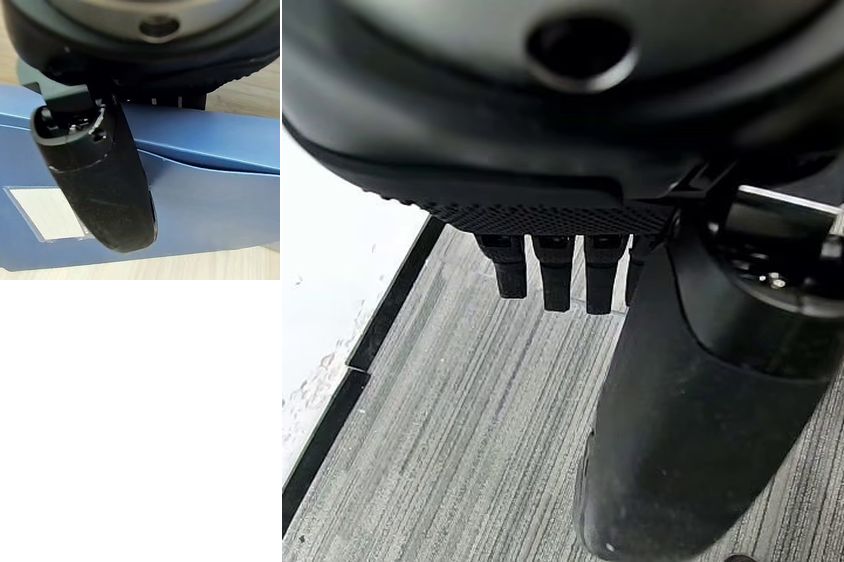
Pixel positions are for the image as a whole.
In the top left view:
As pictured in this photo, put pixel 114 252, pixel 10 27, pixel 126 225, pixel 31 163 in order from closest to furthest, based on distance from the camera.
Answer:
1. pixel 10 27
2. pixel 126 225
3. pixel 31 163
4. pixel 114 252

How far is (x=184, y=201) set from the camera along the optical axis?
0.335 feet

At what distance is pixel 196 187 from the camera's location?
92 millimetres

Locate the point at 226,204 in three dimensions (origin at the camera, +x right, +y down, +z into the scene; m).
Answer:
(0.050, 0.038, 0.101)

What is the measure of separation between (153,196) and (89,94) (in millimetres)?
70

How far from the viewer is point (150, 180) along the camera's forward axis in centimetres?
9.3

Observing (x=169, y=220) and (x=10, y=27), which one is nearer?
(x=10, y=27)

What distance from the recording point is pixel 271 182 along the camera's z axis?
82 mm

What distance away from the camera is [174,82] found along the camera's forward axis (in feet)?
0.20

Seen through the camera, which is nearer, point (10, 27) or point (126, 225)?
point (10, 27)

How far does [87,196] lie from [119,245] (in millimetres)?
39

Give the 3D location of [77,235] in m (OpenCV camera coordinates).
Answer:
(-0.052, 0.080, 0.149)

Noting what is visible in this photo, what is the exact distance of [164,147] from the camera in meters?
0.08

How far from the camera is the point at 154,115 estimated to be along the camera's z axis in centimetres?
9.4

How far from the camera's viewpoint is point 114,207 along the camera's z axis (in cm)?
6.7

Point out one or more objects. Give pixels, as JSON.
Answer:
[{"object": "blue folder", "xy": [222, 175]}]

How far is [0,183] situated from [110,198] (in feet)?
0.30

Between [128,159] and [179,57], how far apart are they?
1.38 inches
